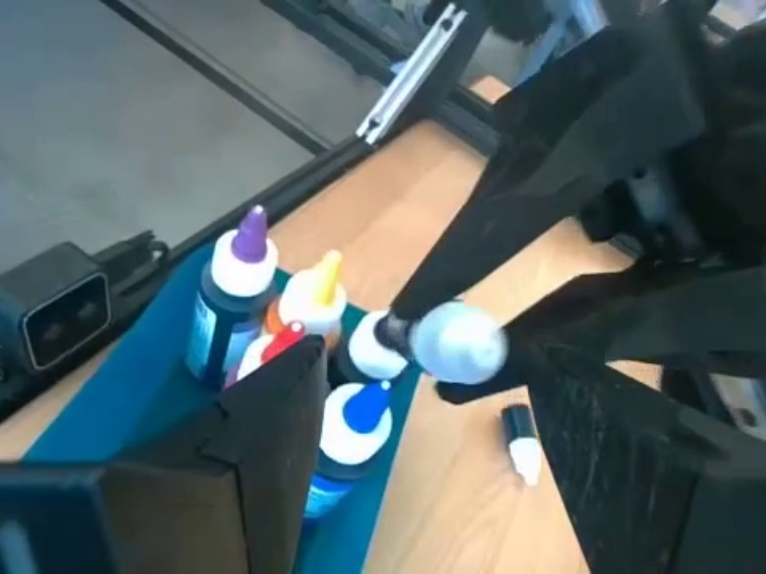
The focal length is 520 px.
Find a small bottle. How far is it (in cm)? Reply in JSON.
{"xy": [238, 289], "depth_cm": 21.8}
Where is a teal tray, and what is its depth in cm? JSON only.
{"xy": [136, 399], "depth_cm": 24.1}
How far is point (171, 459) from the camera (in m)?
0.06
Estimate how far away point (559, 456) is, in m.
0.09
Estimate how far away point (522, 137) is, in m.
0.14
